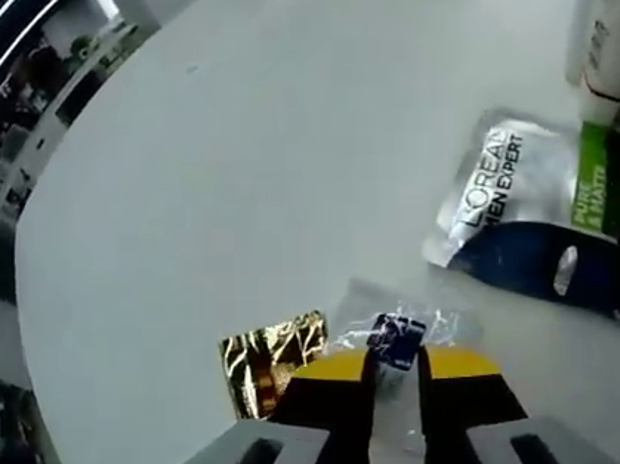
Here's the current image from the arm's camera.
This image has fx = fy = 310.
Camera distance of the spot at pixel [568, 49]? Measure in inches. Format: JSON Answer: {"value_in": 5.1}
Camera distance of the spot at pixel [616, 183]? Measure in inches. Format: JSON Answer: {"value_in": 4.0}
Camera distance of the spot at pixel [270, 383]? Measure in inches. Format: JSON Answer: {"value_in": 5.5}
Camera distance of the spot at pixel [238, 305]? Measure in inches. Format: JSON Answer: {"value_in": 6.5}
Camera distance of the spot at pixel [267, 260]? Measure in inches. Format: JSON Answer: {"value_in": 6.7}
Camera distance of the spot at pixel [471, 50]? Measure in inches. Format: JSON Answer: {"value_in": 7.4}
